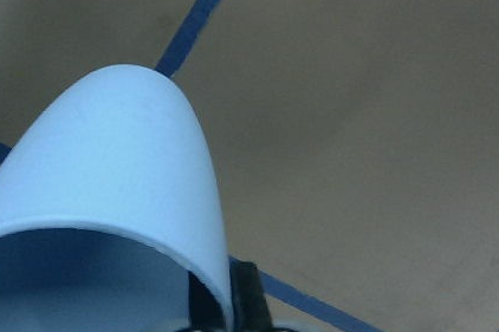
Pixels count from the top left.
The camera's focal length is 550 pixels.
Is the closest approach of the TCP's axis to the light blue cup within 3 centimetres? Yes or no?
No
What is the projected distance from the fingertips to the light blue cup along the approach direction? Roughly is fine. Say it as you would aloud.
Five centimetres
